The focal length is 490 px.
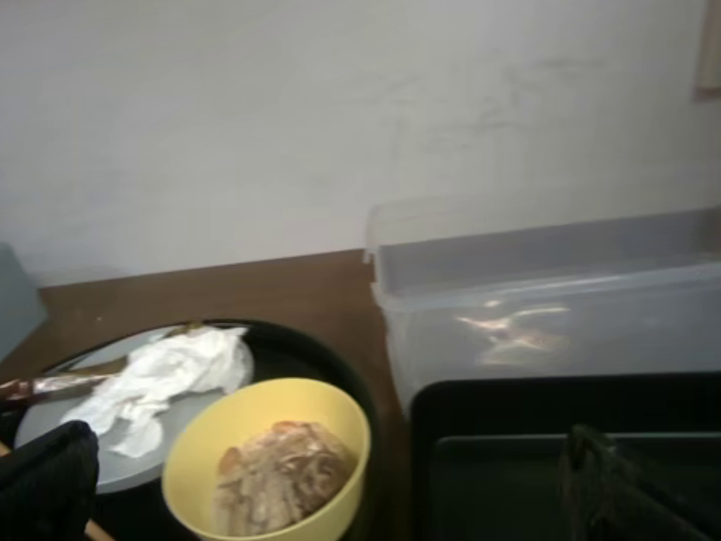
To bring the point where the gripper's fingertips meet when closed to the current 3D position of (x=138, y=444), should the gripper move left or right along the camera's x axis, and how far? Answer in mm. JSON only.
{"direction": "left", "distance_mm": 158}

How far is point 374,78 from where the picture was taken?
0.548 metres

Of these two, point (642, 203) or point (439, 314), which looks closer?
point (439, 314)

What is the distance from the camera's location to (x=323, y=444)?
0.313 meters

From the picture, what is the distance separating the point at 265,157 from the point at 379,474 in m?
0.417

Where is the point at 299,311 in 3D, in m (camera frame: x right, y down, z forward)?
(-0.065, 0.043, 0.511)

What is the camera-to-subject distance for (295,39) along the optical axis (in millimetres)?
530

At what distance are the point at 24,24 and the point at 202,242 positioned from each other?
1.047ft

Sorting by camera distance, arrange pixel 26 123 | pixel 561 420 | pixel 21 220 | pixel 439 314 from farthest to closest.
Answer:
1. pixel 21 220
2. pixel 26 123
3. pixel 561 420
4. pixel 439 314

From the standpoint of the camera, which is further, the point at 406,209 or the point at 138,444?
the point at 406,209

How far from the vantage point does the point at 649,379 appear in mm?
302

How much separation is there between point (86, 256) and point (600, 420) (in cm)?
64.5

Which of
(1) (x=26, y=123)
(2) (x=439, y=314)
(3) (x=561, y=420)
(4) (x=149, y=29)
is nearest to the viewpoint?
(2) (x=439, y=314)

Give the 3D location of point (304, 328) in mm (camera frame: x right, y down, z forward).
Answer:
(-57, 57, 482)

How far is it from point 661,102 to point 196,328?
0.551 meters

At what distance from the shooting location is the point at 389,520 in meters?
0.283

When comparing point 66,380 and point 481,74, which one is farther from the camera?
point 481,74

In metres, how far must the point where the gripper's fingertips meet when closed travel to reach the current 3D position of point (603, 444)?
0.049

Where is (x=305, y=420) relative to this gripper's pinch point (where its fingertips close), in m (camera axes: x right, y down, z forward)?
(-0.031, 0.068, 0.237)

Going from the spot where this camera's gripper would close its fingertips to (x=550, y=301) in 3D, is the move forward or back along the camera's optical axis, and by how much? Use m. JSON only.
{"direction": "forward", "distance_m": 0.198}

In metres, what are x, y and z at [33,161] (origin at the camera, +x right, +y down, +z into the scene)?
(-0.422, -0.141, 0.597)

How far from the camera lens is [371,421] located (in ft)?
1.120

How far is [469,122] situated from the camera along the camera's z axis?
0.569 m

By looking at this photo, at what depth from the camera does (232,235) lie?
2.094ft

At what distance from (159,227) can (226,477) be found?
1.378 feet

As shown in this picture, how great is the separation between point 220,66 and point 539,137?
376mm

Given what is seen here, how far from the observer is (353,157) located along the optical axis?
589mm
